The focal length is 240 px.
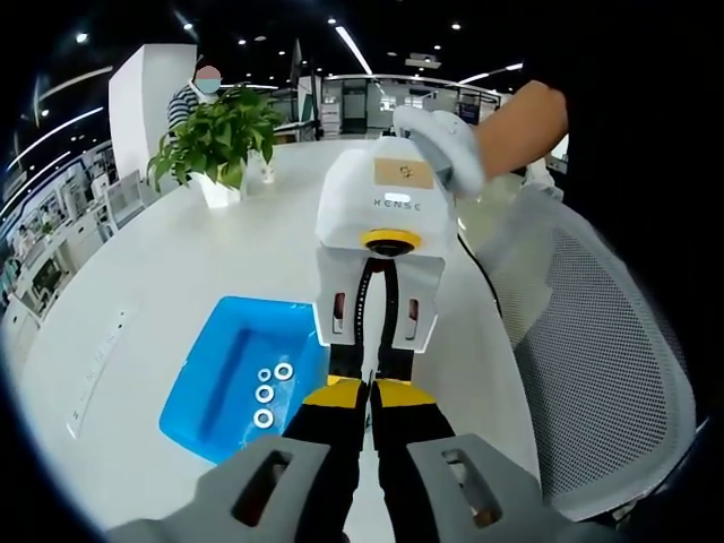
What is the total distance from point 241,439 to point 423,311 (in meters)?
0.197

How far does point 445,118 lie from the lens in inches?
3.68

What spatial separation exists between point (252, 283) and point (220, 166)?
1.151 feet

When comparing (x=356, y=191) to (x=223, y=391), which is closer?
(x=356, y=191)

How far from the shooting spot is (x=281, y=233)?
444mm

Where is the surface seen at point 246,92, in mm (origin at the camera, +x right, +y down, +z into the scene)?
(-312, -468, 429)

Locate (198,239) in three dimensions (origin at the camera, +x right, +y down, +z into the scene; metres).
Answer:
(-0.376, -0.074, 0.437)

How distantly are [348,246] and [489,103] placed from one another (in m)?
6.617

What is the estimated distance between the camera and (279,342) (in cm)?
24.8

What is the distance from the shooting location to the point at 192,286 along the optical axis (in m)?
0.318

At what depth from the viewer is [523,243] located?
308mm

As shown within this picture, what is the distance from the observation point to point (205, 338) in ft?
0.633

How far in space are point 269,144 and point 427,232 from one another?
60.5cm

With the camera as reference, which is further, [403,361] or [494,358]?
[494,358]

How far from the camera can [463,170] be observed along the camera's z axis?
98 mm

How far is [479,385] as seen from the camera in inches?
8.12

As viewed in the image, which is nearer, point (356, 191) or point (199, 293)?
point (356, 191)

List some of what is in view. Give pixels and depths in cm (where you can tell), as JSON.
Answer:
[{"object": "grey mesh chair", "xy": [598, 373]}, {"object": "tweezers", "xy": [368, 390], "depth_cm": 11.1}]
